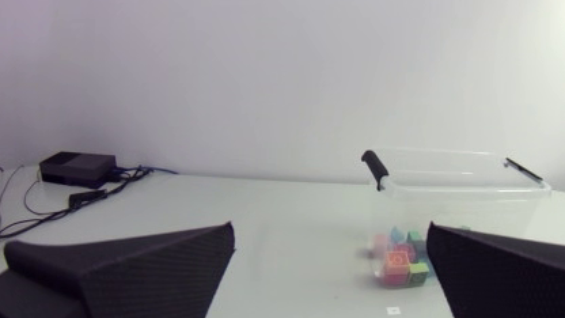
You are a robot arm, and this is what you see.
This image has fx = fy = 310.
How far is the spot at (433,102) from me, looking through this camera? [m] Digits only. 0.729
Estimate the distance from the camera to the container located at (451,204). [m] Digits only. 0.338
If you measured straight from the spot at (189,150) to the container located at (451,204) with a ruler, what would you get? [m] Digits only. 0.671
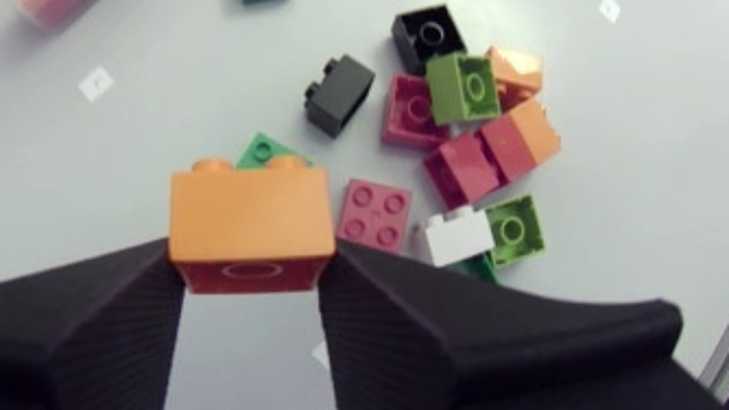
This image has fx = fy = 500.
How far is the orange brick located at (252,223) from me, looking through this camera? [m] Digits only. 0.094
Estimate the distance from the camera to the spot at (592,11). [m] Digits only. 0.298
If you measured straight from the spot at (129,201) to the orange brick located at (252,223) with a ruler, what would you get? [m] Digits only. 0.178
